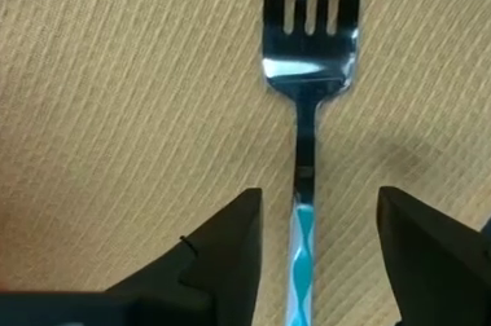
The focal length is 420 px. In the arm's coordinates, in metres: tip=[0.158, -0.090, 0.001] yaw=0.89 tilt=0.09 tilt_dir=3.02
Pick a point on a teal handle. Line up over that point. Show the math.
Teal handle: at (299, 273)
Where the gripper would land: (318, 197)
Error right in the picture ≈ -0.005 m
Error up in the picture ≈ -0.022 m
Picture right, in the arm's axes = (cos(yaw), sin(yaw)) = (cos(0.89), sin(0.89)) = (0.629, 0.777)
Picture up, in the arm's axes = (-sin(yaw), cos(yaw)) = (-0.777, 0.629)
Move = error right × picture right + error up × picture up = -0.005 × (0.629, 0.777) + (-0.022) × (-0.777, 0.629) = (0.014, -0.018) m
Target = tip + move = (0.158, -0.090) + (0.014, -0.018) = (0.172, -0.108) m
Length of the move = √(0.014² + (-0.018)²) = 0.023 m
Lined up before moving (within 0.02 m)? 0.023 ≥ 0.02, so no
